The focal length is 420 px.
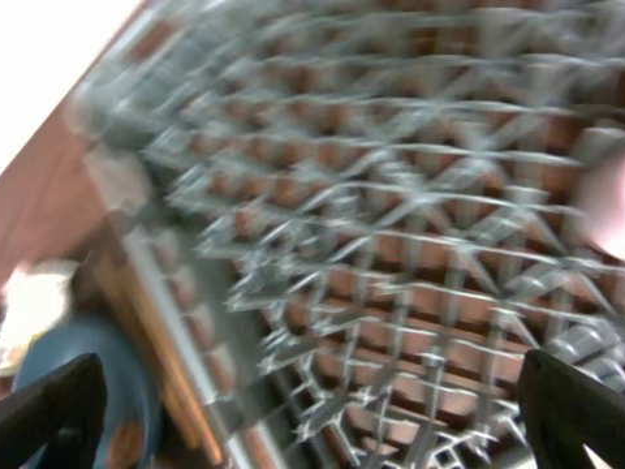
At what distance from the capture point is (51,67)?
524 mm

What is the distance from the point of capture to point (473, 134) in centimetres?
33.6

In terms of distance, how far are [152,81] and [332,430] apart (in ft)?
1.260

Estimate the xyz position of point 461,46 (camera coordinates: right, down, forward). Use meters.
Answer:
(0.121, -0.153, 0.340)

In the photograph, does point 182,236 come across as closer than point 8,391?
Yes

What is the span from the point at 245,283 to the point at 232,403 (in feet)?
0.385

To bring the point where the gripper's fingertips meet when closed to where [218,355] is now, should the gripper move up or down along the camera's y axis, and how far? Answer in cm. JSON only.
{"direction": "down", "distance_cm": 6.5}

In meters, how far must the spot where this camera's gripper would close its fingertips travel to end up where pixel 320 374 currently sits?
0.302

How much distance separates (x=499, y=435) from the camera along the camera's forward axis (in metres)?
0.314

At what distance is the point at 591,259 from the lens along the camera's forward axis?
294 millimetres

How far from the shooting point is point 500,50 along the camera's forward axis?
1.073 ft

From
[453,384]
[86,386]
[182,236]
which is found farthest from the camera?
[182,236]

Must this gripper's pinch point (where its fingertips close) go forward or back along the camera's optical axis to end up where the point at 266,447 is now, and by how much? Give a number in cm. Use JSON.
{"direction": "forward", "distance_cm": 23.3}

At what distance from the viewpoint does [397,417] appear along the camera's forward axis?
34.5cm

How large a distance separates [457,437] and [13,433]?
32.6 cm

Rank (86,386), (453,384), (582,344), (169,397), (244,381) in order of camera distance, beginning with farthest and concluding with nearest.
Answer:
(169,397) > (244,381) > (453,384) > (582,344) > (86,386)

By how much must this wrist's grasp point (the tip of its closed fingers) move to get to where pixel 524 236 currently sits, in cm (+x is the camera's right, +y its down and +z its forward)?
(15.8, -3.3, 21.9)

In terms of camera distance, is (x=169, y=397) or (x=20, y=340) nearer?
(x=169, y=397)

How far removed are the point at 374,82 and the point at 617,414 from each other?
1.130 ft

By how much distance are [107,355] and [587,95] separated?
51.1cm

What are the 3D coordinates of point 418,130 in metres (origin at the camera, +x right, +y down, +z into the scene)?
(0.089, -0.087, 0.354)

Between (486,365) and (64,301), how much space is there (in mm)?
467

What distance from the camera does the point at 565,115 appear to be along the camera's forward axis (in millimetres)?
310

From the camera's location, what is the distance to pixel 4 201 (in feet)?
1.977

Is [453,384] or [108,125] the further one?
[108,125]

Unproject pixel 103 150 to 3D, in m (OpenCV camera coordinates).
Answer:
(-0.197, -0.079, 0.398)

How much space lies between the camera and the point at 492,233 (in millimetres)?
324
